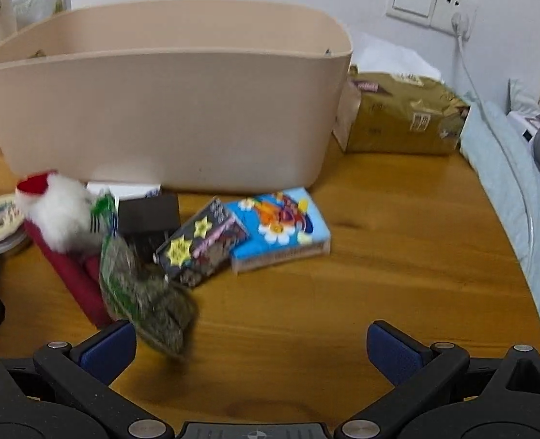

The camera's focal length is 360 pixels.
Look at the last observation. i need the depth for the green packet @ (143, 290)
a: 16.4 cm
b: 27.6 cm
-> a
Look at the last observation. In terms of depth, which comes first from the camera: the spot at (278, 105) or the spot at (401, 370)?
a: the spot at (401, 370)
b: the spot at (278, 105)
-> a
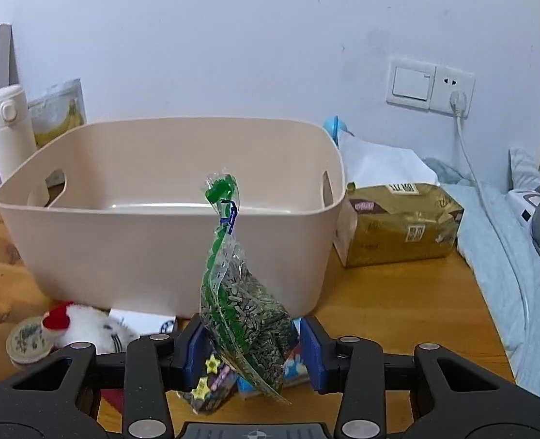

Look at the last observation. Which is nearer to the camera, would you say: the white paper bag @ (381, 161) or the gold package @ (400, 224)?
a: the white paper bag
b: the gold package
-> b
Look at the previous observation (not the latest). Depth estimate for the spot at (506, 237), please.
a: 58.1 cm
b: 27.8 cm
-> b
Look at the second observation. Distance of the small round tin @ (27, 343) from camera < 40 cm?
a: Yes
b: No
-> a
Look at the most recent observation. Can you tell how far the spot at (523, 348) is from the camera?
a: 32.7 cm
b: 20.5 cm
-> a
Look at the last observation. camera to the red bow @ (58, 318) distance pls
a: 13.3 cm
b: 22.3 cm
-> b
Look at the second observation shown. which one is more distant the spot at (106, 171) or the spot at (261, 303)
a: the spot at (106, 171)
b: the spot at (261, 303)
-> a
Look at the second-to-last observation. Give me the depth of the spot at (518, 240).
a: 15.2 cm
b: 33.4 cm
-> b
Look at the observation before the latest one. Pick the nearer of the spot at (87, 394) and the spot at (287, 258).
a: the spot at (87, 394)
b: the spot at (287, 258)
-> a
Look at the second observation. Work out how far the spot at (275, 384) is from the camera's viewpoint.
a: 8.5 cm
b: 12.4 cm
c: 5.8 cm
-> b
